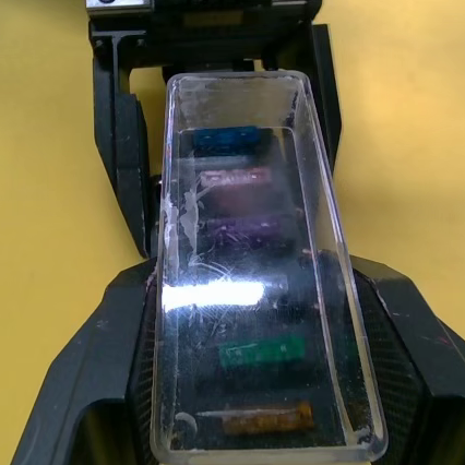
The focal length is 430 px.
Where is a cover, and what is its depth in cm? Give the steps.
Pixel: (257, 285)
Opposite edges: (158, 277), (352, 272)
Apparent span = √((352 - 158)² + (277 - 272)²) = 194 px
Actual span ≈ 4.0 cm
Distance = focal length · actual span / apparent span = 430 · 4.0 / 194 = 8.9 cm
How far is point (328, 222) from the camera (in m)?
0.098
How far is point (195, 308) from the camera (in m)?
0.088
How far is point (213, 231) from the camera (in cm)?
10.1
